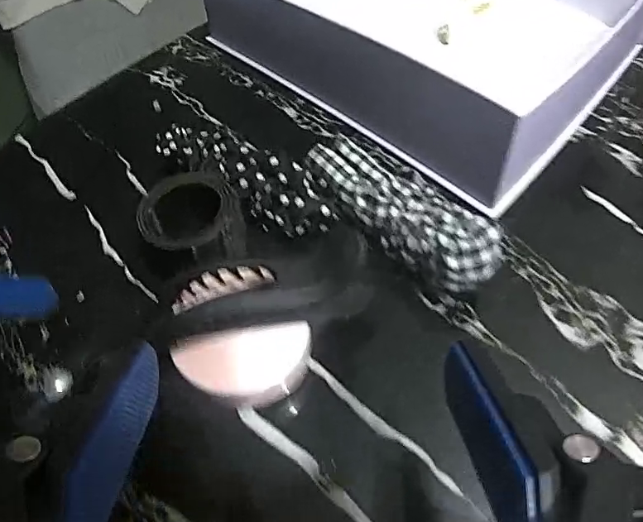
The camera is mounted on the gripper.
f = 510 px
The scene depth at the point at (40,50) is 0.694 m.
As far as I can tell, the point at (29,452) is 0.073 m from the camera.
The estimated depth of the point at (626,147) from the camera is 0.243 m.
From the lens, the point at (376,358) is about 0.189 m away.
Measured from the camera, the point at (54,456) is 0.074 m away.
Along the camera's viewing axis, the point at (22,273) is 0.219 m out.
The distance between the lens and the point at (535,38) is 0.298 m.
